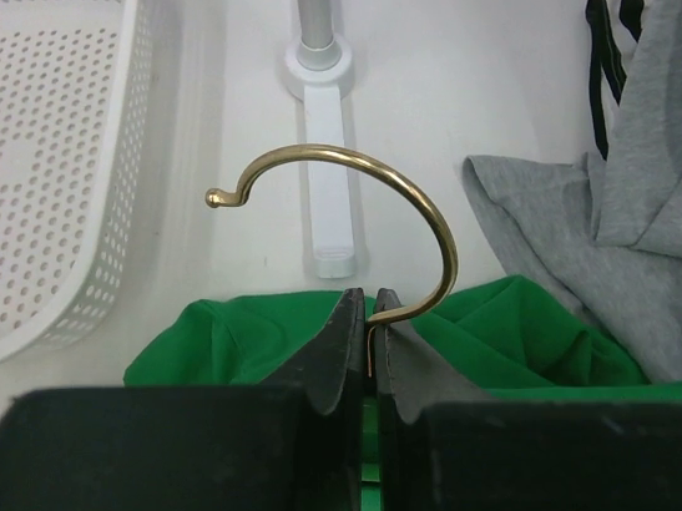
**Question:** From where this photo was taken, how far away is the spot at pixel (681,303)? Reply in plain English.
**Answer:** The spot at pixel (681,303) has a depth from the camera of 30.6 cm.

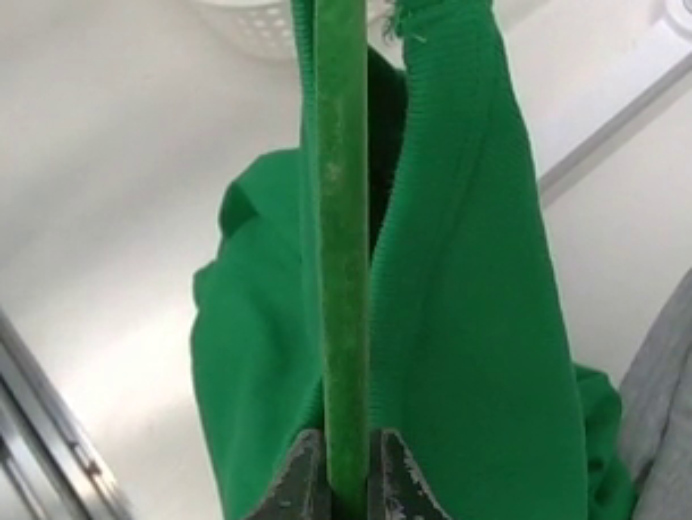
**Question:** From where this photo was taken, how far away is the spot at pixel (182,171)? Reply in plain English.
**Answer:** The spot at pixel (182,171) has a depth from the camera of 56.7 cm.

